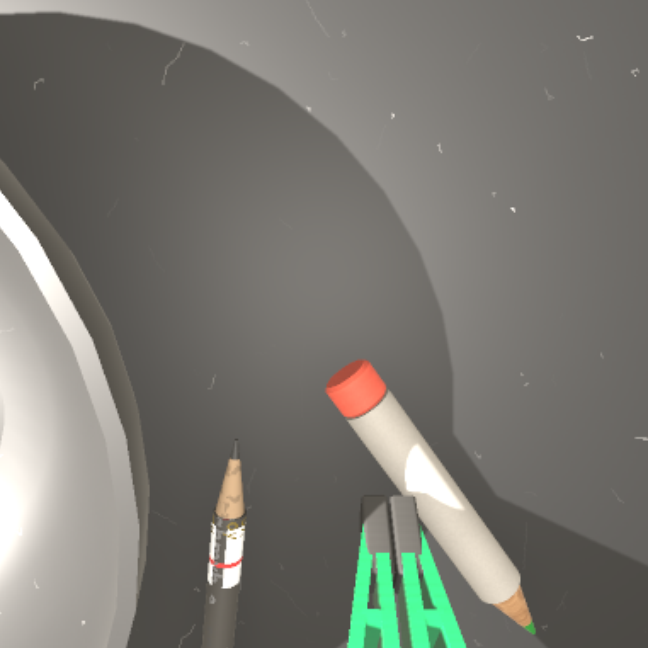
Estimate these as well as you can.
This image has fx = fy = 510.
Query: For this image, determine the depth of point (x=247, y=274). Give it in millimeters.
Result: 130mm
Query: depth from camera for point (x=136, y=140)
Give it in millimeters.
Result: 124mm
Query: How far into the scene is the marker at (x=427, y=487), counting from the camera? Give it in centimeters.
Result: 12.8cm
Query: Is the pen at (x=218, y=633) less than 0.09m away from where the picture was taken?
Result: no
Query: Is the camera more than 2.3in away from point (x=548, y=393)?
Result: yes
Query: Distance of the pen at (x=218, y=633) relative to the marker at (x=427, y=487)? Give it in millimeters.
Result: 72mm
